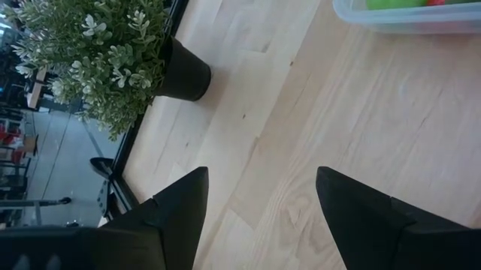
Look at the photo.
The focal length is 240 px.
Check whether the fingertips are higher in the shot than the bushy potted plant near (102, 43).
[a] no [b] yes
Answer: [a] no
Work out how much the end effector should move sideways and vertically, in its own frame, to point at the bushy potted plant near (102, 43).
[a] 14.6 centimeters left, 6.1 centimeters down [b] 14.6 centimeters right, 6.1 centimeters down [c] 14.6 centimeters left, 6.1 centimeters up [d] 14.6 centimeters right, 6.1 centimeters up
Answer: [c] 14.6 centimeters left, 6.1 centimeters up
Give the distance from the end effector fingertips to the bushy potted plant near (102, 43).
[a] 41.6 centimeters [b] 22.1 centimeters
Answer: [b] 22.1 centimeters
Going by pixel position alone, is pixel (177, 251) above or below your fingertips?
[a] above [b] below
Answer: [b] below
